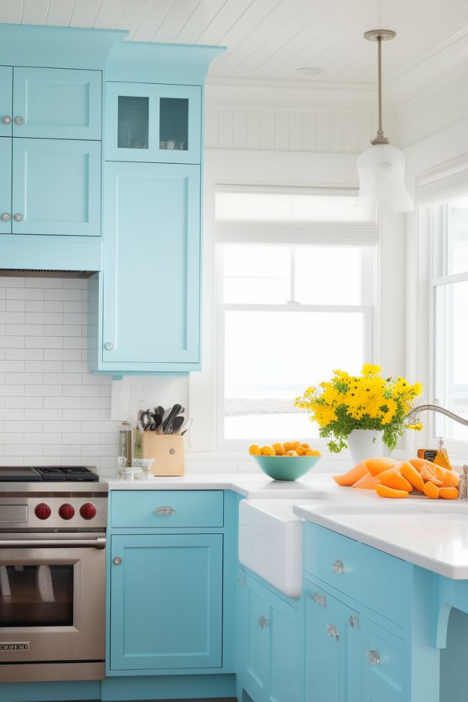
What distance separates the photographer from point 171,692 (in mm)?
4838

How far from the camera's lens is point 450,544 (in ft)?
9.30

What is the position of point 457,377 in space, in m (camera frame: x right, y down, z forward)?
(1.01, 0.12, 5.12)

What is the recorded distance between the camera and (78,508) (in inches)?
186

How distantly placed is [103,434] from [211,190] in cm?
127

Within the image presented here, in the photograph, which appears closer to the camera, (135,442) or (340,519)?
(340,519)

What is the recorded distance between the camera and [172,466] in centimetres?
509

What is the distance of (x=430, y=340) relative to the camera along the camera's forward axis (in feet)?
17.6

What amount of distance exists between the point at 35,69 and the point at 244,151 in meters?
1.12

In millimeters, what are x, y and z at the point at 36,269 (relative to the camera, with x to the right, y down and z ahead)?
(-844, -346, 4859)

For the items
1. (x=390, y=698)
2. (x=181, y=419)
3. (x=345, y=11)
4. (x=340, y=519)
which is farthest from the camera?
(x=181, y=419)

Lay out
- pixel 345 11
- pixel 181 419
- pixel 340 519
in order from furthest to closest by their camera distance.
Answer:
pixel 181 419
pixel 345 11
pixel 340 519

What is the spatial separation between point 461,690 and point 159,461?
2428 mm

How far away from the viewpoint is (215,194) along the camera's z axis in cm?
546

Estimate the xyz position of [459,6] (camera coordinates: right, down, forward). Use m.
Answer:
(0.84, -1.28, 4.26)

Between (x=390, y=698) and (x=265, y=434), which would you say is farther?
(x=265, y=434)

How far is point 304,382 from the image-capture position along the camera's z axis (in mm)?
5572

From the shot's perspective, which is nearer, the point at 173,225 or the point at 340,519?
the point at 340,519

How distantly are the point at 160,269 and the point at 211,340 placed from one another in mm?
547

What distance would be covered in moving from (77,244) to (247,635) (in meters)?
1.80

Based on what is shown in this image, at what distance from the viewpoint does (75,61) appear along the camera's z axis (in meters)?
4.87

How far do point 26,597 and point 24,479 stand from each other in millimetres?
494

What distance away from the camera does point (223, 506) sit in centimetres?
483
